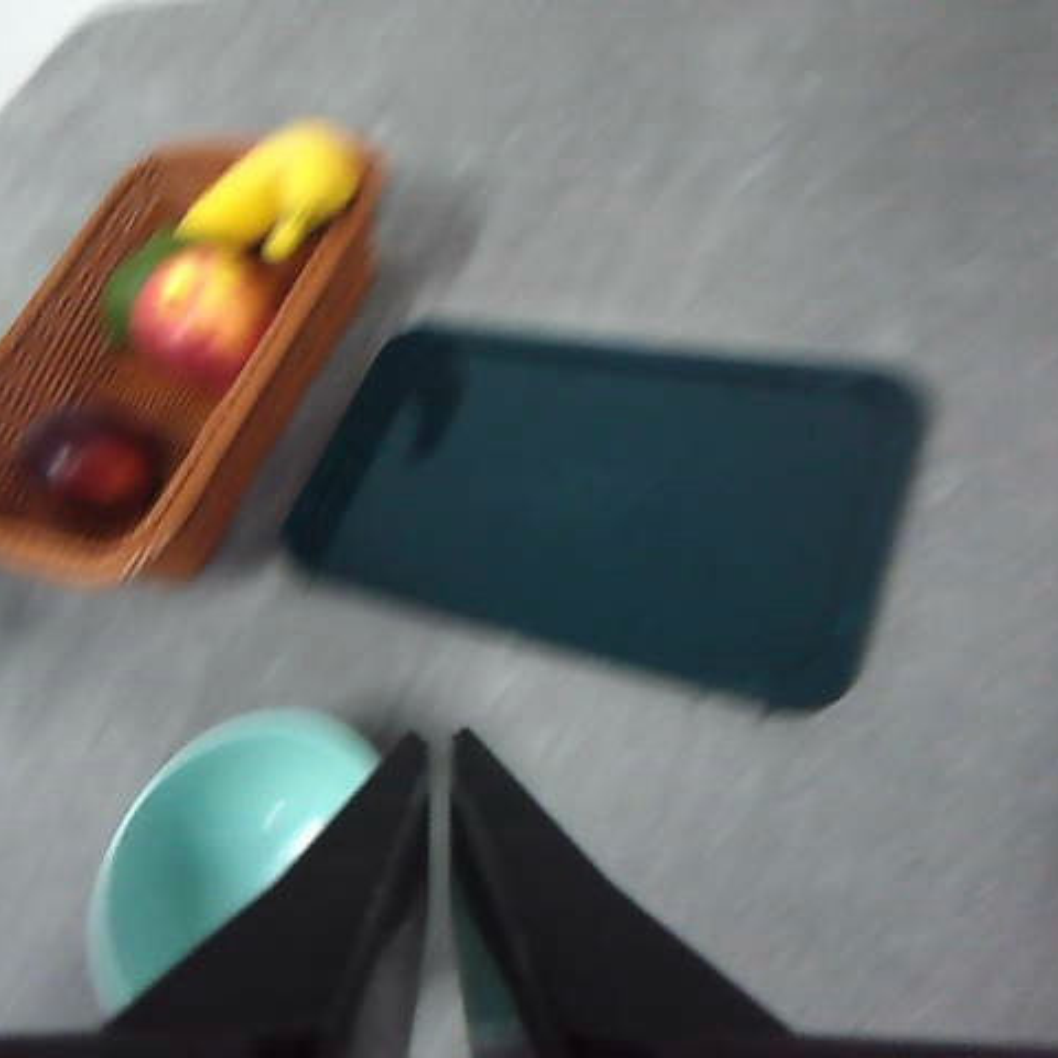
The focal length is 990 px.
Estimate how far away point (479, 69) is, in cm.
64.6
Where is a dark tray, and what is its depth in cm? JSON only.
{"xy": [616, 508], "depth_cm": 43.3}
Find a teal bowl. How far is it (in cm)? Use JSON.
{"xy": [208, 847], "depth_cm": 39.2}
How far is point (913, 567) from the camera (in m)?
0.377
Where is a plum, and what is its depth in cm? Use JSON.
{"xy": [91, 463], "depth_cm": 50.0}
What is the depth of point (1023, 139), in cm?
46.2
